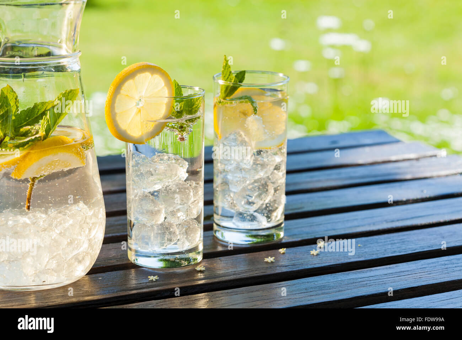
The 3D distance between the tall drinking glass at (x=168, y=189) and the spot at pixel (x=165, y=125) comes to 5.3 centimetres.
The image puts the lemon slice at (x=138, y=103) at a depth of 66.2 centimetres.
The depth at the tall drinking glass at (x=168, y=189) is 67.4 centimetres.
